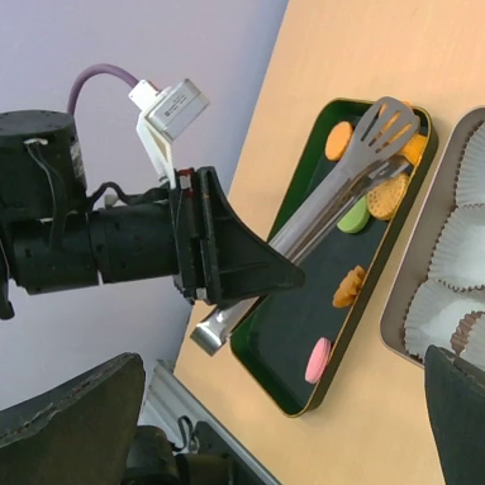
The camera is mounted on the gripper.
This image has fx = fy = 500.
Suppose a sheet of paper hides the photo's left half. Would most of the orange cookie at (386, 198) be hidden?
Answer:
No
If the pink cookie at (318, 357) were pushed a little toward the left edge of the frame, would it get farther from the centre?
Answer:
No
